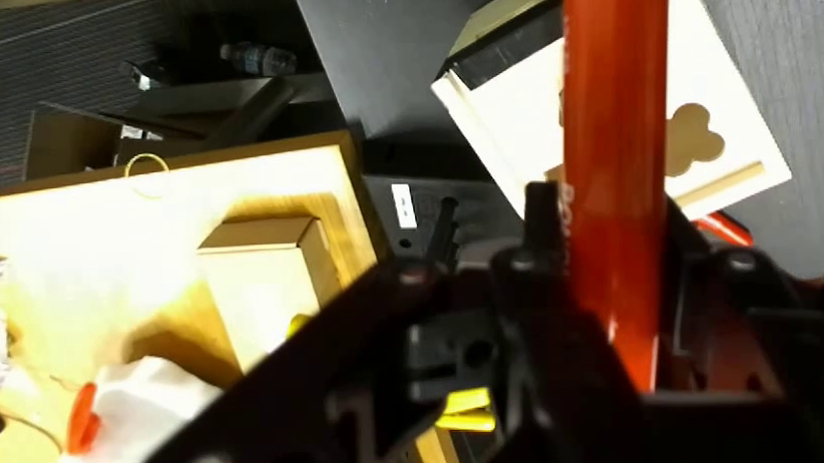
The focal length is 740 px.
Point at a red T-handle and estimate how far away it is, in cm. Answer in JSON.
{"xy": [616, 86], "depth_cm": 14.0}
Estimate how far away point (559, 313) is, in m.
0.105
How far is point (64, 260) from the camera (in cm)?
66.6
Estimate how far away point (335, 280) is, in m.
0.615
